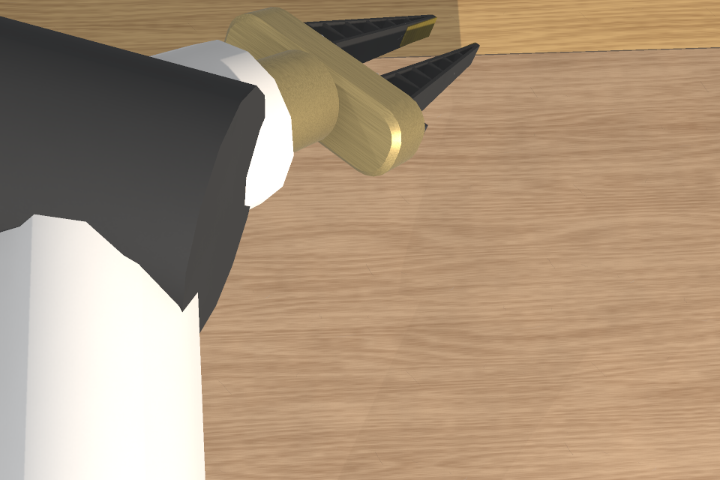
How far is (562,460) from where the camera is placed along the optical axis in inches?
30.35

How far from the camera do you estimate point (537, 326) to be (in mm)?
797

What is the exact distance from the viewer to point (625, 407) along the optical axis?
0.783m

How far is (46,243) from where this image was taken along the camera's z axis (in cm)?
26.3

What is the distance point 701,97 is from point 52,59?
72.0 cm

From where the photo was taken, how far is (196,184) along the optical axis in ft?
0.863

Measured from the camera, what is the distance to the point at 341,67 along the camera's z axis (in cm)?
39.6

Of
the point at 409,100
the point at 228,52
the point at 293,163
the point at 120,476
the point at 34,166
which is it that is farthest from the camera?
the point at 293,163

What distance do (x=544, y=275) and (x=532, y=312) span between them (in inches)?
1.42

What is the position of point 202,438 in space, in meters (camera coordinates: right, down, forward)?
(-0.049, 0.062, 0.276)

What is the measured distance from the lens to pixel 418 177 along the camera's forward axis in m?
0.824

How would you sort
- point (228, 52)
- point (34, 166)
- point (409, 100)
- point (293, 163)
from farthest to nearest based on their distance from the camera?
point (293, 163) > point (409, 100) > point (228, 52) > point (34, 166)

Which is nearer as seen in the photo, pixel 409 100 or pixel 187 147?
pixel 187 147

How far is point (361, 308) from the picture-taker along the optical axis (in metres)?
0.795

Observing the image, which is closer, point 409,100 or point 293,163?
point 409,100

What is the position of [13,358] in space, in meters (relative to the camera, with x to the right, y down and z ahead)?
(-0.100, 0.034, 0.253)

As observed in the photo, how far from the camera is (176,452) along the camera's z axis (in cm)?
25.8

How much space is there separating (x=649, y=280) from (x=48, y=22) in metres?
1.484

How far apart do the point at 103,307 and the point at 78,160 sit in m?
0.045

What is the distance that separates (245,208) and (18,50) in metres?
0.102

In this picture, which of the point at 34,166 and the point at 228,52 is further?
the point at 228,52

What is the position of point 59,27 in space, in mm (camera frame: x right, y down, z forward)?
(-633, -448, 1858)
